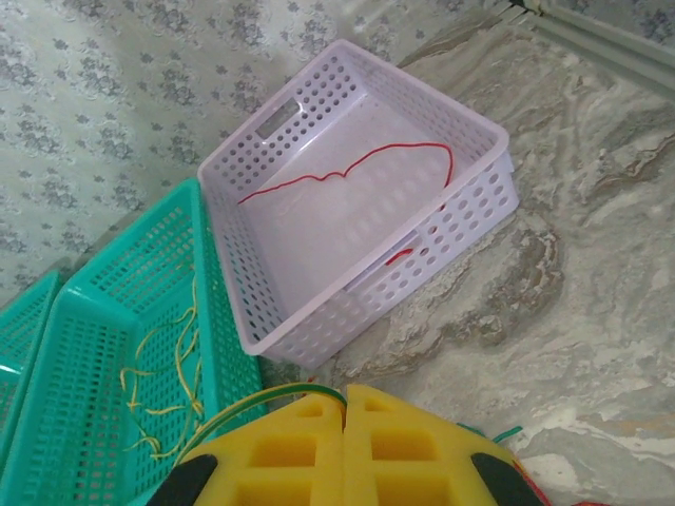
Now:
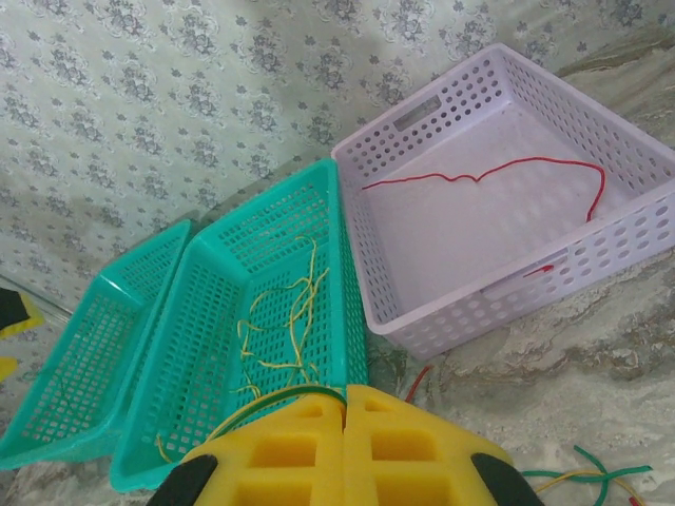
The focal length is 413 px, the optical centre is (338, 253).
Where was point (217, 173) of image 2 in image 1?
[79, 213]
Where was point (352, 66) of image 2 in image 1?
[200, 79]
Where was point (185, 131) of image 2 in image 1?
[27, 173]
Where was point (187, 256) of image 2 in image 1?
[55, 311]
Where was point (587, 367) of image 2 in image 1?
[461, 340]
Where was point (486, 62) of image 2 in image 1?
[334, 59]
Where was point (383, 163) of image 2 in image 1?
[255, 174]
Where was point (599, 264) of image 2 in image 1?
[455, 238]
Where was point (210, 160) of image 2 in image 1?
[67, 201]
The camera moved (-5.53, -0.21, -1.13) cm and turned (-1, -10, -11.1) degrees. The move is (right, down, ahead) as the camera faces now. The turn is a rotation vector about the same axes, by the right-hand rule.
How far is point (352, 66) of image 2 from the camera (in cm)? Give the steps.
In image 1: (200, 79)
Lens distortion: small
Corrected for the turn = (200, 79) rotated by (1, 10, 11.1) degrees = (310, 61)
Parallax in x = 310 - 352 = -42 px
Pixels from centre = 310 - 338 = -28 px
Depth = (focal length * move right - pixels from centre * move ahead) / parallax = (413 * (-5.53) - (-28) * (-1.13)) / (-42) = (-2283.89 - 31.64) / (-42) = -2315.53 / (-42) = 55.1 cm
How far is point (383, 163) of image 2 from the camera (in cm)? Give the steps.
In image 1: (255, 174)
Lens distortion: small
Corrected for the turn = (255, 174) rotated by (1, 10, 11.1) degrees = (345, 160)
Parallax in x = 345 - 383 = -38 px
Pixels from centre = 345 - 338 = 7 px
Depth = (focal length * move right - pixels from centre * move ahead) / parallax = (413 * (-5.53) - 7 * (-1.13)) / (-38) = (-2283.89 - (-7.91)) / (-38) = -2275.98 / (-38) = 59.9 cm
